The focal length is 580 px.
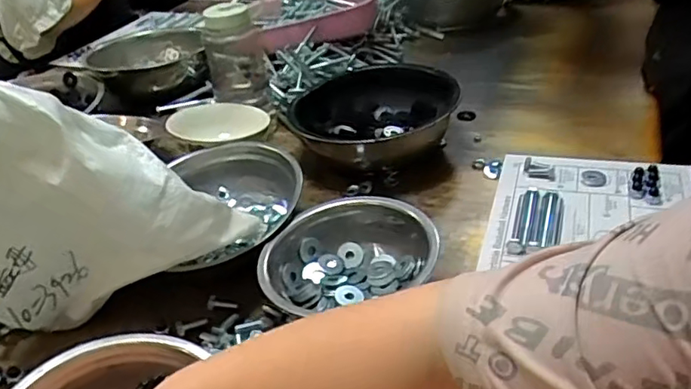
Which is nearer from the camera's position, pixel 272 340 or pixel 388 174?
pixel 272 340

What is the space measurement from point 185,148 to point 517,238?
44.4 centimetres

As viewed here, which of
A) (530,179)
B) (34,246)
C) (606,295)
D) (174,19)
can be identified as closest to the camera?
(606,295)

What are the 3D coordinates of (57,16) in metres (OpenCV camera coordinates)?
(-0.637, -0.393, 1.289)

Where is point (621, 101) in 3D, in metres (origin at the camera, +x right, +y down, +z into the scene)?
(0.448, -0.152, 0.947)

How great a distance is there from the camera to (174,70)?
3.507 feet

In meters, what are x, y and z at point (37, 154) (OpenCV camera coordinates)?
(-0.245, -0.032, 0.464)

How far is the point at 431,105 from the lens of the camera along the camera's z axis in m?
0.929

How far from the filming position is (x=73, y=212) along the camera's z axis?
493 millimetres

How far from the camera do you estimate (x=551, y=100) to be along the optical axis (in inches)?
39.40

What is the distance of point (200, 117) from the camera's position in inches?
36.07

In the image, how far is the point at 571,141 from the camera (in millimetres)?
896

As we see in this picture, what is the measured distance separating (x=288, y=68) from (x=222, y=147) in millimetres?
313

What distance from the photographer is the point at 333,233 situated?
646 mm

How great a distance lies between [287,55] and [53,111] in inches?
23.01

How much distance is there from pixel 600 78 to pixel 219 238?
0.799 m

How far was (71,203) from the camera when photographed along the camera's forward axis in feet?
1.591

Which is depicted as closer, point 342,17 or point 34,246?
point 34,246

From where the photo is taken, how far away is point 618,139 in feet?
3.010

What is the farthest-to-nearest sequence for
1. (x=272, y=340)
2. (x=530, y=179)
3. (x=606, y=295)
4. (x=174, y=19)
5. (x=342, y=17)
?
(x=174, y=19) → (x=342, y=17) → (x=530, y=179) → (x=272, y=340) → (x=606, y=295)

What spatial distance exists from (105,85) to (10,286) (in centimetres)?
57.4

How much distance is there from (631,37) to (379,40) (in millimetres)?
506

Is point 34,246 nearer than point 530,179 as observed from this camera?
Yes
